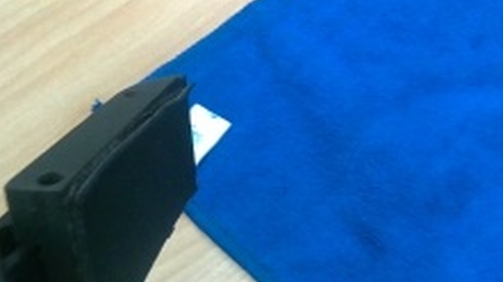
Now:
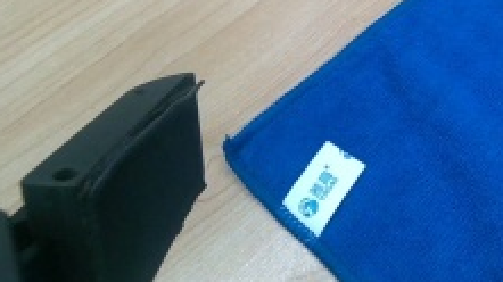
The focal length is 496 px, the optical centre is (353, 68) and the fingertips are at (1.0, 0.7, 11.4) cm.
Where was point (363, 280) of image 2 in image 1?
[220, 226]
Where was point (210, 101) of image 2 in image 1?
[91, 75]
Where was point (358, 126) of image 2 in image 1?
[228, 90]
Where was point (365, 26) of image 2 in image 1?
[244, 4]
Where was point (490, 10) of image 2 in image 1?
out of view
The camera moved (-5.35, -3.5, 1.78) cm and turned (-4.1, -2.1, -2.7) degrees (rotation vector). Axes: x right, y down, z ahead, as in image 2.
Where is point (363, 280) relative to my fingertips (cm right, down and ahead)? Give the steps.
Match in image 1: (220, 226)
Lens distortion: small
Corrected for the turn = (220, 226) rotated by (4.1, 2.1, 2.7) degrees = (235, 181)
Shift in x = 235 - 363 = -128 px
Pixels from centre = 235 - 353 = -118 px
Depth = (focal length * move right - pixels from centre * move ahead) / shift = (496 * (-5.35) - (-118) * 1.78) / (-128) = (-2653.6 - (-210.04)) / (-128) = -2443.56 / (-128) = 19.1 cm
Right of the camera = (x - centre x) * depth / focal length = (363 - 353) * 19.1 / 496 = 0.4 cm
Down from the camera = (y - centre y) * depth / focal length = (280 - 68) * 19.1 / 496 = 8.2 cm
Offset = (right, down, depth) - fingertips = (0.4, 8.2, 19.1) - (1.0, 0.7, 11.4) = (-0.6, 7.5, 7.7) cm
Would the fingertips close on that exact spot? no
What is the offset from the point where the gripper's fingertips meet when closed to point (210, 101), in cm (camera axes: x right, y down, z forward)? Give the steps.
Match in image 1: (91, 75)
Lens distortion: small
Corrected for the turn = (91, 75) rotated by (4.1, 2.1, 2.7) degrees = (114, 28)
Shift in x = 114 - 210 = -96 px
Pixels from centre = 114 - 353 = -239 px
Depth = (focal length * move right - pixels from centre * move ahead) / shift = (496 * (-5.35) - (-239) * 1.78) / (-96) = (-2653.6 - (-425.42)) / (-96) = -2228.18 / (-96) = 23.2 cm
Right of the camera = (x - centre x) * depth / focal length = (210 - 353) * 23.2 / 496 = -6.7 cm
Down from the camera = (y - centre y) * depth / focal length = (101 - 68) * 23.2 / 496 = 1.5 cm
Offset = (right, down, depth) - fingertips = (-6.7, 1.5, 23.2) - (1.0, 0.7, 11.4) = (-7.7, 0.8, 11.8) cm
Would the fingertips close on that exact spot? no
